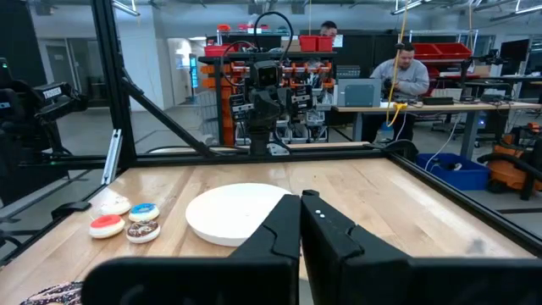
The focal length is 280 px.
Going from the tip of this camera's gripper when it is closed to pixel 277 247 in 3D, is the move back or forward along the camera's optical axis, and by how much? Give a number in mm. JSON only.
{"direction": "back", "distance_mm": 47}

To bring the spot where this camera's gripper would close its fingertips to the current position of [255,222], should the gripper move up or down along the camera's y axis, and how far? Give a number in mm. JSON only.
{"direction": "down", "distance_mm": 93}

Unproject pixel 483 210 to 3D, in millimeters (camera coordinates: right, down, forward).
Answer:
(349, 93, 452)

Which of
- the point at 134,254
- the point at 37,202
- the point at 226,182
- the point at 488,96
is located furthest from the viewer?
the point at 488,96

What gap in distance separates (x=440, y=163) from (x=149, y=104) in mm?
2424

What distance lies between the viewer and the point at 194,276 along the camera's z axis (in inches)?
1.35

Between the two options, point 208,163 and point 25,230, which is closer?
point 208,163

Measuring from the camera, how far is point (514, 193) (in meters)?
2.153

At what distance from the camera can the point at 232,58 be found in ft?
7.227

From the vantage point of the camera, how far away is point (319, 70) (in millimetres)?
2079

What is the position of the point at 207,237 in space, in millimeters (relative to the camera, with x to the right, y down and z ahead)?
(-94, 120, 397)

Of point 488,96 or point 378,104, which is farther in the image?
point 488,96

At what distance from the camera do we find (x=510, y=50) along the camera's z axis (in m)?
2.958

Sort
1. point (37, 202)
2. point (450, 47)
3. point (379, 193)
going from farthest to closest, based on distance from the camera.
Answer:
point (450, 47), point (37, 202), point (379, 193)

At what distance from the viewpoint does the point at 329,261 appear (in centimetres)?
6.6

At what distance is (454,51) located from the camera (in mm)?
3371

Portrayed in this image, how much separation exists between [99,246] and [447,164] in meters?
2.595

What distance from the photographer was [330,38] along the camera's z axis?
6.793 ft

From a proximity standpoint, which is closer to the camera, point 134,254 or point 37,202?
point 134,254

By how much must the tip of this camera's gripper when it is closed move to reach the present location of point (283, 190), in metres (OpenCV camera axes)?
(0.010, 0.052, 0.432)

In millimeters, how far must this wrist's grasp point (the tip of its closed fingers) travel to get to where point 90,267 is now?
376

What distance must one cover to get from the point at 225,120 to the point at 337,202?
1.983 m

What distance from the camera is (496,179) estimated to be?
2144mm

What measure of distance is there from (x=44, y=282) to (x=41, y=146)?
54.1cm

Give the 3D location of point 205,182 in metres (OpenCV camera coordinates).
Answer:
(-0.154, 0.065, 0.631)

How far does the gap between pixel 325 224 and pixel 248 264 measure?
4.2 centimetres

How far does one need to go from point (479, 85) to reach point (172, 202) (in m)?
3.164
